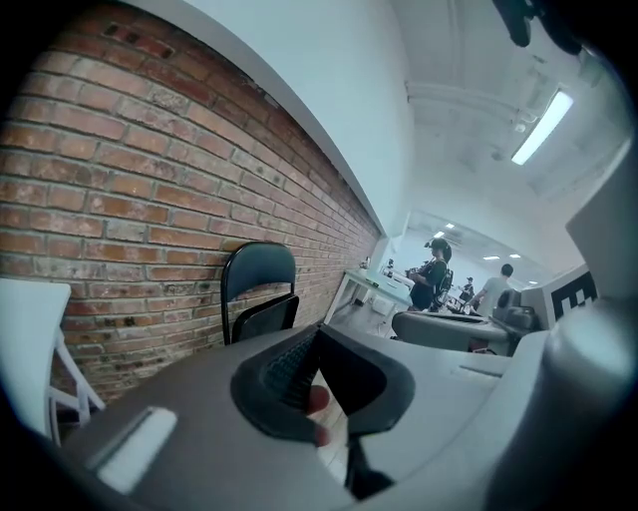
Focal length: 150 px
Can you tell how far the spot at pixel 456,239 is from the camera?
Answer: 412.6 centimeters
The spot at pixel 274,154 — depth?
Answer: 49.5 centimeters
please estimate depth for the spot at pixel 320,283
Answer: 129.2 centimeters
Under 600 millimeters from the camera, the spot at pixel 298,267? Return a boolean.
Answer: false
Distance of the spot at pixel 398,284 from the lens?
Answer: 201.3 centimeters
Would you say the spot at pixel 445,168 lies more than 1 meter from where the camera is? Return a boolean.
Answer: true
